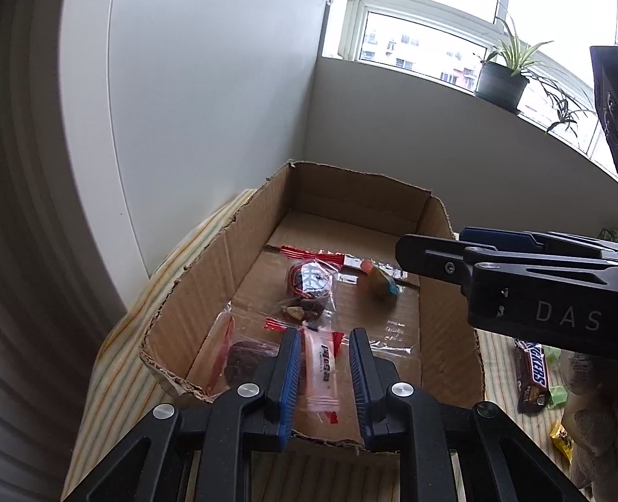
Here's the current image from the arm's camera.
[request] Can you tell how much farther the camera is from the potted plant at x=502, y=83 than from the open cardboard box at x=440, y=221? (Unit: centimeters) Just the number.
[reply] 25.7
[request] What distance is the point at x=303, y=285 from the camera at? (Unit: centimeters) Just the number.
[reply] 19.7
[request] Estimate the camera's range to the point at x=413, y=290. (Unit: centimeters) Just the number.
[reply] 24.4
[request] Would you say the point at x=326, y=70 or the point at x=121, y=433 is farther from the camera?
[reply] point at x=326, y=70
